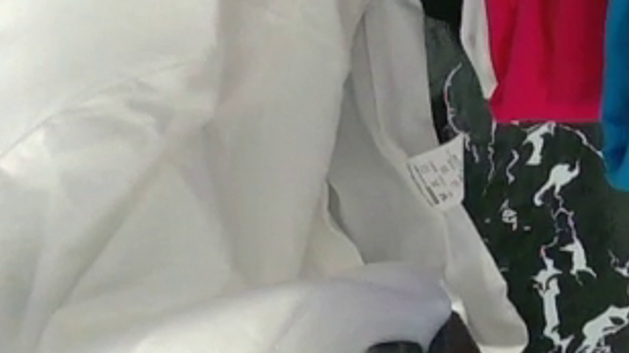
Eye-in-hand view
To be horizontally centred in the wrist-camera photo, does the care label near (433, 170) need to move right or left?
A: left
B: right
A
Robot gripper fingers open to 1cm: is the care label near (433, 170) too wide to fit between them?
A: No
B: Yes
B
